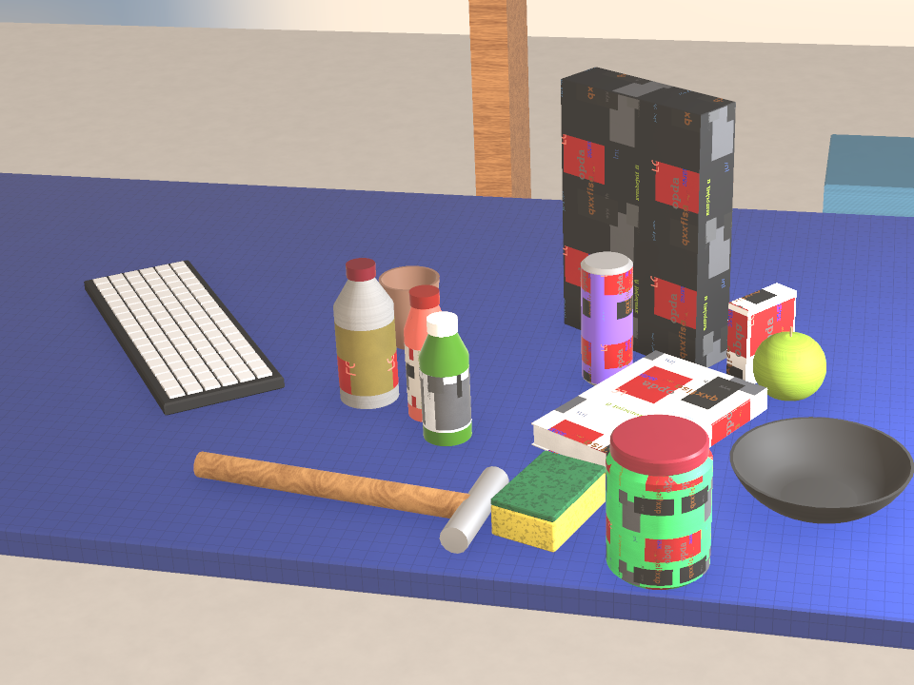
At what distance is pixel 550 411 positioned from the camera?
1736 millimetres

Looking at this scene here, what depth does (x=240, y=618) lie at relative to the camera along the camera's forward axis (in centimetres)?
298.7

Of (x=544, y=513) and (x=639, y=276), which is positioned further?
(x=639, y=276)

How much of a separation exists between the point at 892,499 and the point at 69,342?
93.6 centimetres

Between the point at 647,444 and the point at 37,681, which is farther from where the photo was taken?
the point at 37,681

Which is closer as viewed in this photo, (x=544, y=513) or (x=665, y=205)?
(x=544, y=513)

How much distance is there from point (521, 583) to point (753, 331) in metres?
0.428

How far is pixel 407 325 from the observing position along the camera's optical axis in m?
1.694

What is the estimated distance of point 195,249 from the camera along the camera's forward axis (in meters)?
2.157

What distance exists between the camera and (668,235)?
1754 mm

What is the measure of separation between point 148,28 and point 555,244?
466.7cm

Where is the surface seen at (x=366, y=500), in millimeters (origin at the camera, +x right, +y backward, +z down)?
(-84, -1574, 146)

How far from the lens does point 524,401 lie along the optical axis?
175.8cm

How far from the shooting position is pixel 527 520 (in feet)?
4.924

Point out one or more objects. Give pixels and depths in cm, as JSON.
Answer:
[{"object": "hammer", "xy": [367, 492], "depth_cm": 157.0}, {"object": "can", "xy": [606, 315], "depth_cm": 173.6}]

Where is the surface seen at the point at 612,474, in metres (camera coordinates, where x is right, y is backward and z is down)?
(0.129, -1.418, 0.109)

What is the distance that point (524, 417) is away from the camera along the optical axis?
172.7cm

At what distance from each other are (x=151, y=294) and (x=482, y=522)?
63.9 centimetres
